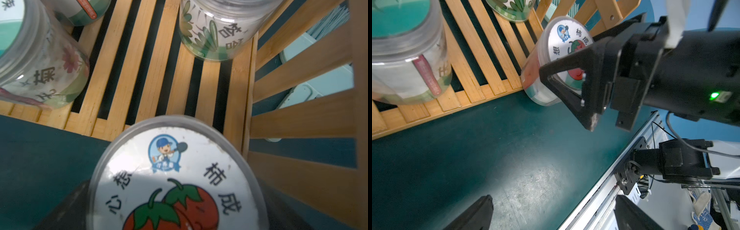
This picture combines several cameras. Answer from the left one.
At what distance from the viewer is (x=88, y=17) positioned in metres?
0.174

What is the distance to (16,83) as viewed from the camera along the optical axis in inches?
4.04

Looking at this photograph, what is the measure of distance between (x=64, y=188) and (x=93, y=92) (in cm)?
10.5

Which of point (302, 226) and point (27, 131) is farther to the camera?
point (27, 131)

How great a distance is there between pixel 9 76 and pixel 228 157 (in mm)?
145

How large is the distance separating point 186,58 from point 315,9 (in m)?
0.117

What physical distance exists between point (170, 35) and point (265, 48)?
0.107 meters

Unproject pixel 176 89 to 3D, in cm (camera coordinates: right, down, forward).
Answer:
(-0.9, -2.8, 18.9)

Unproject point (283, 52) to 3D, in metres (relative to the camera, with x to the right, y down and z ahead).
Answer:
(0.124, -0.074, 0.218)

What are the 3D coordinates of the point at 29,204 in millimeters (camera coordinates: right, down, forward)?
(-168, 91, 171)

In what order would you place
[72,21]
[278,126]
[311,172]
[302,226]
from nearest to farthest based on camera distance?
[302,226], [311,172], [278,126], [72,21]

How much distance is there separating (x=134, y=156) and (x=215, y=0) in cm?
11.5

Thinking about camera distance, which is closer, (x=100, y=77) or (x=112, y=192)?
(x=112, y=192)

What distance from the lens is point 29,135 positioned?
18.0cm

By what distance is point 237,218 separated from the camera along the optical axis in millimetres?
83

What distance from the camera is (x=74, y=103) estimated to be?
0.586 feet

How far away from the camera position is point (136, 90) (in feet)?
0.636

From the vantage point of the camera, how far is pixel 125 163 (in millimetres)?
87

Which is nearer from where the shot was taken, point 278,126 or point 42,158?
point 278,126

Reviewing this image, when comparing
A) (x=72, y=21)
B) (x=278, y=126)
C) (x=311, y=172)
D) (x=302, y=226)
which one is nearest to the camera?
(x=302, y=226)

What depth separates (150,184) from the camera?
0.277 feet

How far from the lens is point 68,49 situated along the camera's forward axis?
0.442 feet
